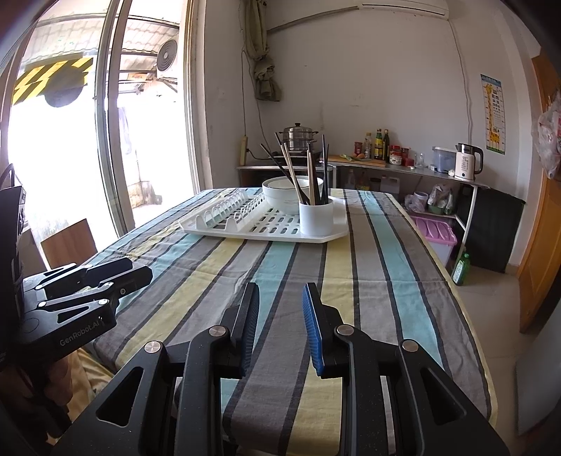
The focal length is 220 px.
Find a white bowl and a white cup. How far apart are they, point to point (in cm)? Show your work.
White bowl: pixel (279, 192), depth ≈ 48.3 cm
White cup: pixel (316, 219), depth ≈ 39.4 cm
Offset in the image plane ≈ 9.6 cm
Depth offset = 48.3 - 39.4 = 8.9 cm
Straight-line distance = √(offset in the image plane² + depth offset²) = √(9.6² + 8.9²) = 13.1 cm
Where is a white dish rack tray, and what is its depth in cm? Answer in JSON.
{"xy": [242, 219], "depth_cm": 47.7}
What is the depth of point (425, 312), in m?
0.22
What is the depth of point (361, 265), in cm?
33.1
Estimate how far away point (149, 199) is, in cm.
324.8
